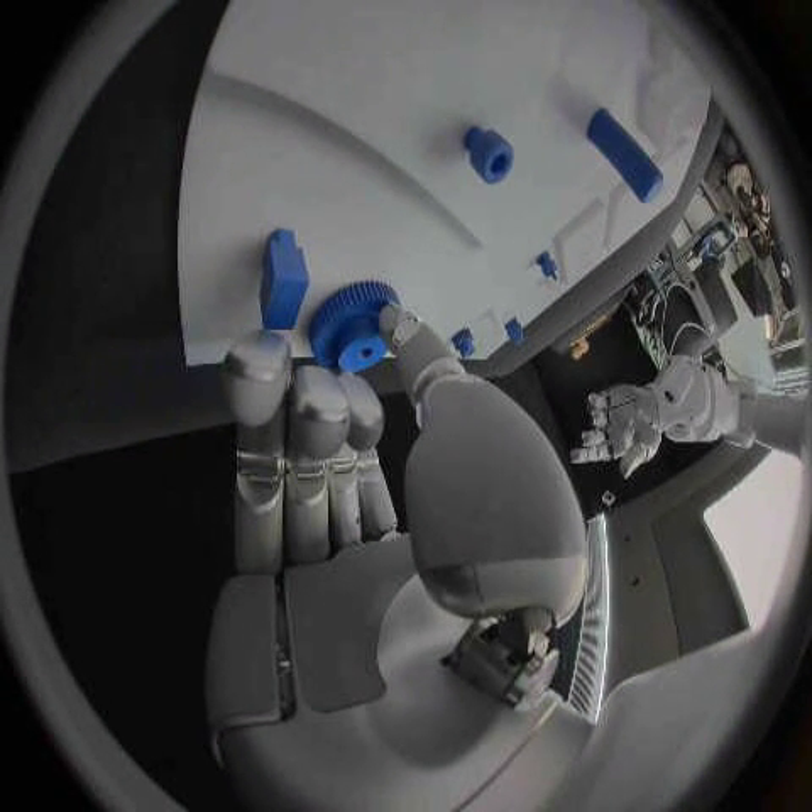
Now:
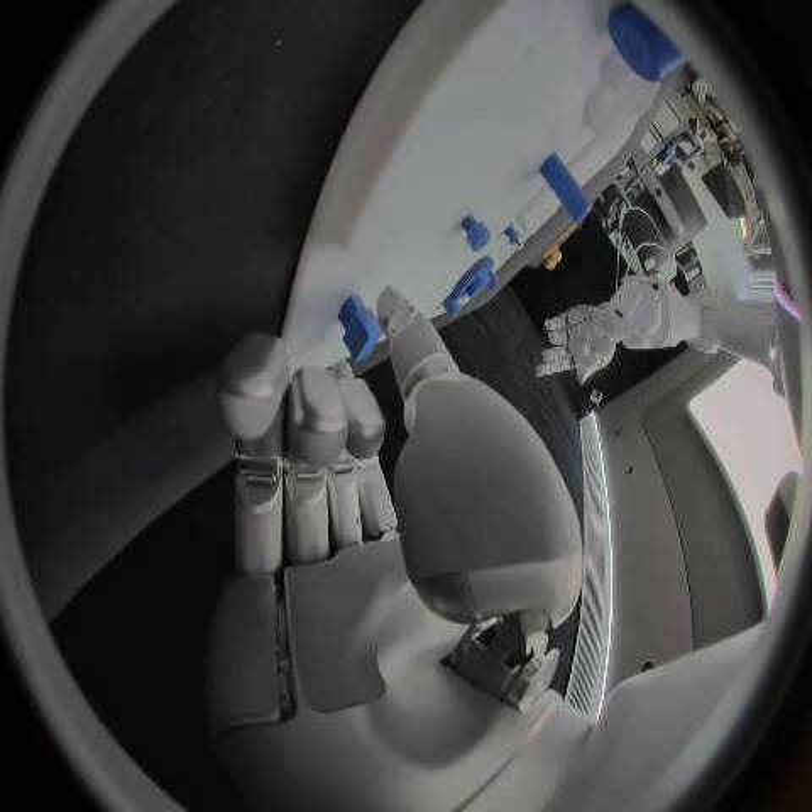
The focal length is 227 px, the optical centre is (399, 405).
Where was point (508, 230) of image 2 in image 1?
[543, 259]
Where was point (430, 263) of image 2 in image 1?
[433, 241]
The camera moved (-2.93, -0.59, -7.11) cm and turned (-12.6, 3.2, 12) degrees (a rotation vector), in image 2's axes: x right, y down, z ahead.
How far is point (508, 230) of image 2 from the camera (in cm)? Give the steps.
Match in image 1: (543, 259)
Lens distortion: too large to triangulate
Depth by eye ≈ 20.4 cm
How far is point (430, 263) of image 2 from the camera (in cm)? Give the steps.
Match in image 1: (433, 241)
Lens distortion: too large to triangulate
Depth by eye ≈ 16.3 cm
